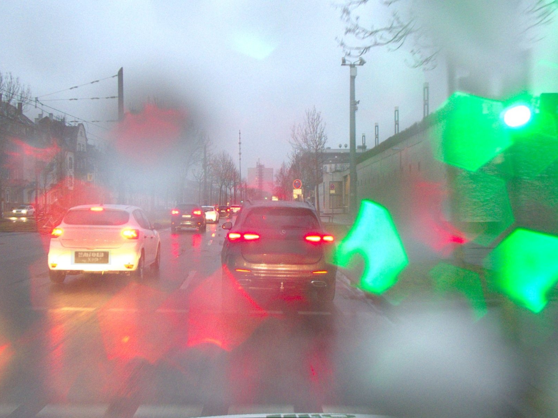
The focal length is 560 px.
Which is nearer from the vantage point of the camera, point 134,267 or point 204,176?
point 134,267

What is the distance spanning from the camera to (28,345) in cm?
983

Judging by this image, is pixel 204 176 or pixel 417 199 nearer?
pixel 417 199

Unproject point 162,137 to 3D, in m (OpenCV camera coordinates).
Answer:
(-8.05, -4.69, 38.84)

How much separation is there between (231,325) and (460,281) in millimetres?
4066

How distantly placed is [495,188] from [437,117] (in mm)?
6921

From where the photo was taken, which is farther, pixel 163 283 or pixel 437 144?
pixel 437 144

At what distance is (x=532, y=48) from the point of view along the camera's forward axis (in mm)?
5535

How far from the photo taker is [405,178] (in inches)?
1598

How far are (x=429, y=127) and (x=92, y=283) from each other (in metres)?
27.9

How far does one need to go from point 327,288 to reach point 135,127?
1333 inches

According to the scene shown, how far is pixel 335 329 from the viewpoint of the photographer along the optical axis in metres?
8.09

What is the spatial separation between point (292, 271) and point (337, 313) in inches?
34.3

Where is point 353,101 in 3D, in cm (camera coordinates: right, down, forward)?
(337, -460, 2533)

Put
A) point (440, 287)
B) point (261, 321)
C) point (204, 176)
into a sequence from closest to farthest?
point (261, 321), point (440, 287), point (204, 176)

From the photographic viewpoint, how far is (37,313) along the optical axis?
9884mm

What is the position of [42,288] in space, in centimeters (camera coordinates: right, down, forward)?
(-416, 133, 995)

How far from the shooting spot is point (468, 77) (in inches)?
244

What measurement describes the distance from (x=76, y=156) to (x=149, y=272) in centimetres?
2477

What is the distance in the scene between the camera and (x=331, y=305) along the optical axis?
27.0 feet

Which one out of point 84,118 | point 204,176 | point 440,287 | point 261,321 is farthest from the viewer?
point 204,176

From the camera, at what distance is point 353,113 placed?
2528cm

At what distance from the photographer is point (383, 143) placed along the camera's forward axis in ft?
166
